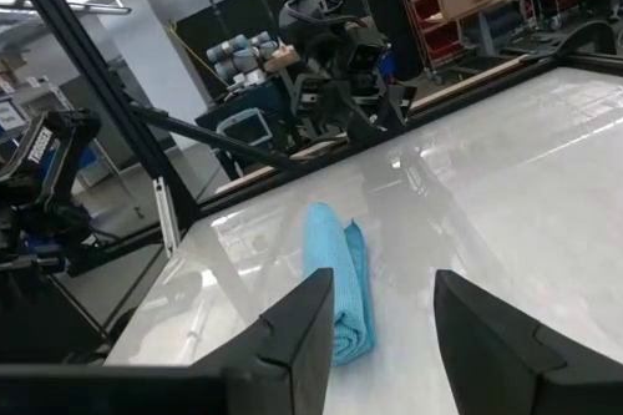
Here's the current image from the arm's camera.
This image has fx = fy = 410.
**Please report the left/right offset of the towel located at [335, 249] from the gripper. In inches, please.**
0.9 inches left

**How much reach is still needed along the approach axis to get level with the towel (inches)?**
about 9.2 inches

